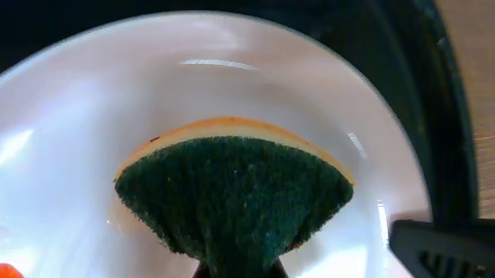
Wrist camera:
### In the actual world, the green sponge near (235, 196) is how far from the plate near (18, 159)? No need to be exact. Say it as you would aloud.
Seventy-two millimetres.

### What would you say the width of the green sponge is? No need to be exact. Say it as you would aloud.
Thirty-seven millimetres.

